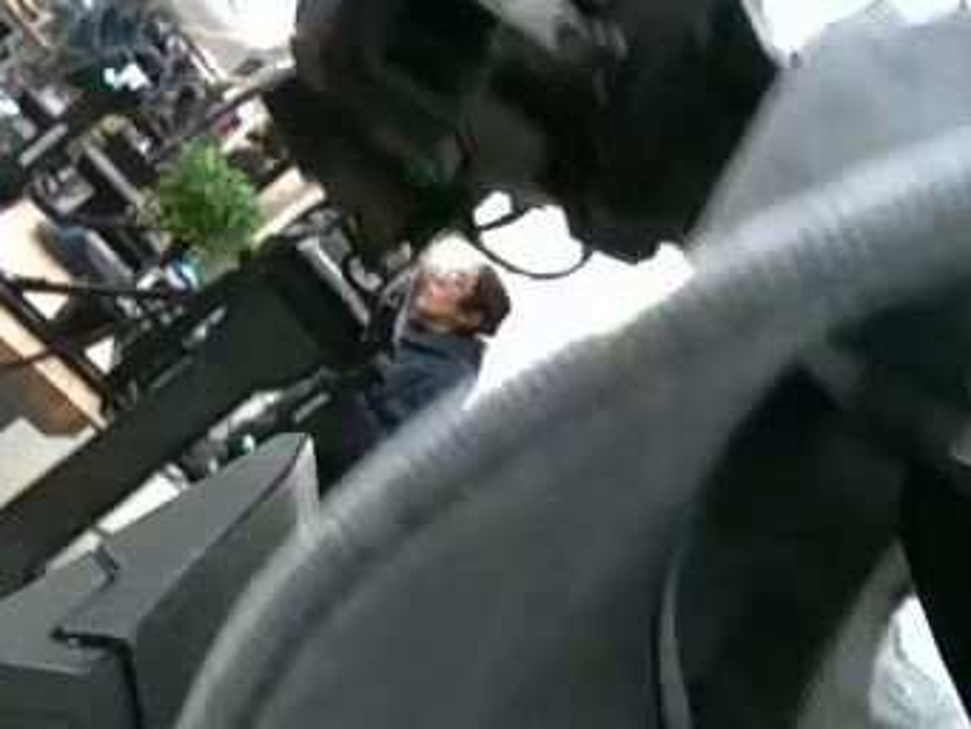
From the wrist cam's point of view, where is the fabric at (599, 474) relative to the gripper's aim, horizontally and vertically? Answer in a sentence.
Go 0.008 meters to the left and 0.018 meters up.

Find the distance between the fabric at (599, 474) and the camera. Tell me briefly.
About 0.078 meters.

